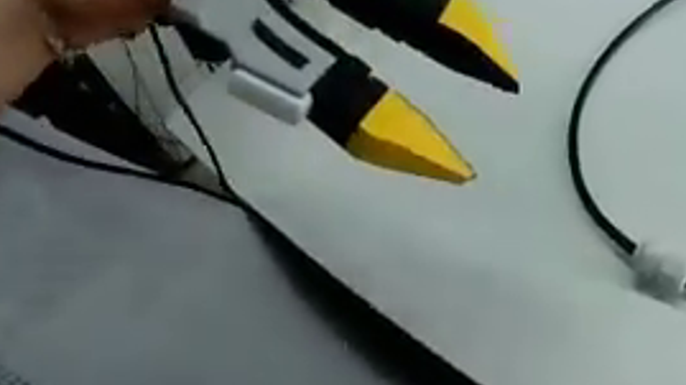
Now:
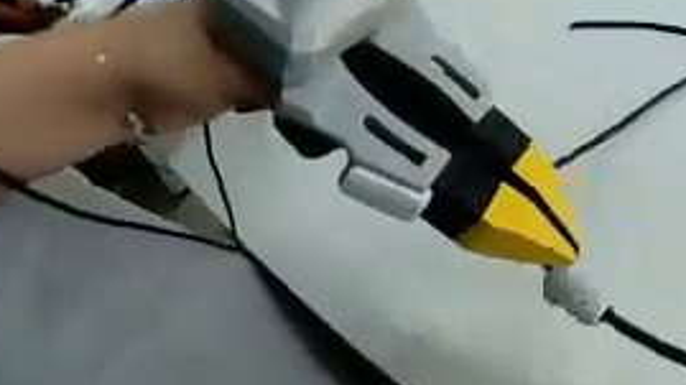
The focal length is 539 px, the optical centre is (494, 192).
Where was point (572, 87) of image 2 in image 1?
[569, 21]
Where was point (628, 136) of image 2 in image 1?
[632, 62]
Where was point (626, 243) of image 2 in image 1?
[634, 170]
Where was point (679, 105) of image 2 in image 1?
[684, 30]
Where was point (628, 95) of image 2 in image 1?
[630, 22]
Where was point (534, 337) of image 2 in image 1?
[540, 273]
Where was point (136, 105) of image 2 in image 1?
moved
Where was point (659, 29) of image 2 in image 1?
out of view
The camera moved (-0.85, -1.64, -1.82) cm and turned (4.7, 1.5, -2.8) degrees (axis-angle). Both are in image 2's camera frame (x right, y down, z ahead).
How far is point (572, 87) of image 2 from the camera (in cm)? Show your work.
Match in image 1: (569, 21)
Lens distortion: too large to triangulate
Estimated depth ≈ 47.9 cm
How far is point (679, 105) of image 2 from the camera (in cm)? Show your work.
Match in image 1: (684, 30)
Lens distortion: too large to triangulate
Estimated depth ≈ 42.6 cm
